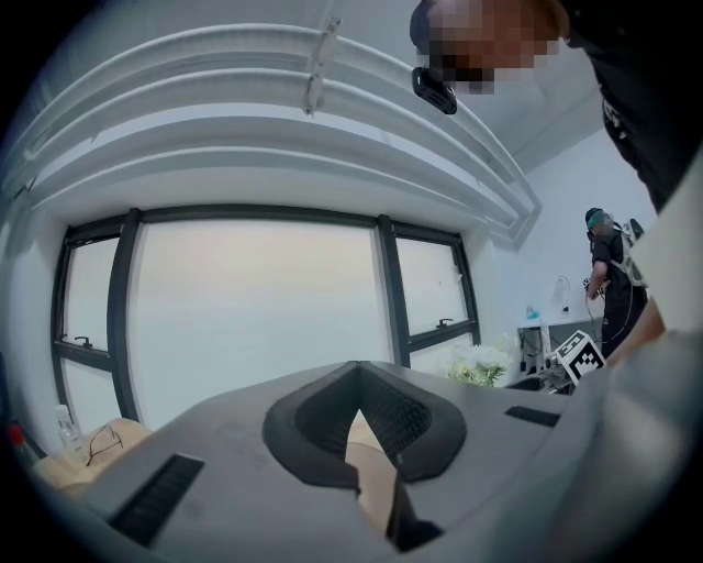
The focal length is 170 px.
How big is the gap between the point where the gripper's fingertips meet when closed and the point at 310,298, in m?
0.82

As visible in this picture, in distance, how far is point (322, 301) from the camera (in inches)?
36.10

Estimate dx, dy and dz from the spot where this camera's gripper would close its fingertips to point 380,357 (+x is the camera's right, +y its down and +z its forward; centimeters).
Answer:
(15.4, 42.8, 86.6)

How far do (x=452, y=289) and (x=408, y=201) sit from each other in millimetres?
852

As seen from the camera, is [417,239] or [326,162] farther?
[417,239]

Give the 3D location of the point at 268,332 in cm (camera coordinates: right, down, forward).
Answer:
(-43.8, 26.4, 77.1)

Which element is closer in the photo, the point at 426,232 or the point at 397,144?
the point at 397,144

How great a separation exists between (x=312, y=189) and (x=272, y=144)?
31.6 centimetres

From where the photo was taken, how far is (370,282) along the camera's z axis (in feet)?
3.50

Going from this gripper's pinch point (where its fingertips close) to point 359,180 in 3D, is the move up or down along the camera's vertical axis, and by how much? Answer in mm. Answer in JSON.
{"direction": "up", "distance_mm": 562}

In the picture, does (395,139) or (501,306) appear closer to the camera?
(395,139)

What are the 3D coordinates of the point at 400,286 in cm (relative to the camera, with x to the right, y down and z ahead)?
(29.5, 3.6, 104.8)

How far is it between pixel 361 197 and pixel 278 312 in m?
0.79

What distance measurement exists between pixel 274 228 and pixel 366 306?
2.385 ft

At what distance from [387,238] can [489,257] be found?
1.00m

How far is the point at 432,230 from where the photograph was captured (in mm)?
1316

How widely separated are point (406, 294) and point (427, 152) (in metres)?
1.00

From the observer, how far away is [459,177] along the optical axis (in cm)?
102.7

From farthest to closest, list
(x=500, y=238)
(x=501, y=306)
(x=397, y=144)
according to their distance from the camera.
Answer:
(x=500, y=238) > (x=501, y=306) > (x=397, y=144)

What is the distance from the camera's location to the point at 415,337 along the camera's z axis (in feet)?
3.35

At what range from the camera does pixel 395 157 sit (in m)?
0.86

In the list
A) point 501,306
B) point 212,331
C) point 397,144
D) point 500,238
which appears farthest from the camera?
point 500,238

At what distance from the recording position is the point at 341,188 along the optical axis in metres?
0.81

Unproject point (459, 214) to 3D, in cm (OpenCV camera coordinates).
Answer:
(83.2, -52.3, 114.1)

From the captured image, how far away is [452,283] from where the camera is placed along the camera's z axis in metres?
1.35

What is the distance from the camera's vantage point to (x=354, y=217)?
106.1 cm

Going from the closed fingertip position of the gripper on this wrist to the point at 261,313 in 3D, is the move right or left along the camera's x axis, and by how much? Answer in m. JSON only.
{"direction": "left", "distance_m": 0.482}
